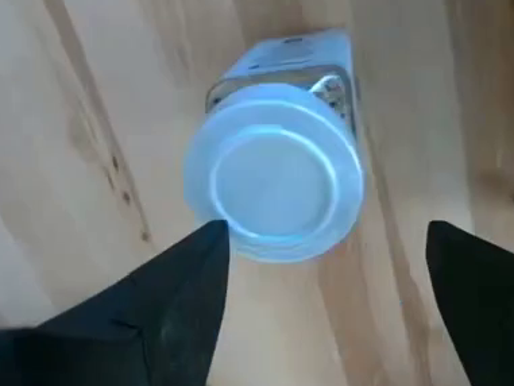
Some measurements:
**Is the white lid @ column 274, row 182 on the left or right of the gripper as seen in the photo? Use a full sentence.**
Relative to the gripper, the white lid @ column 274, row 182 is on the left.

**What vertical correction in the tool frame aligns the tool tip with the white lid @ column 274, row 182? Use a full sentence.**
The TCP, moving up or down in the tool frame to center on the white lid @ column 274, row 182, needs to go 0.6 inches up.

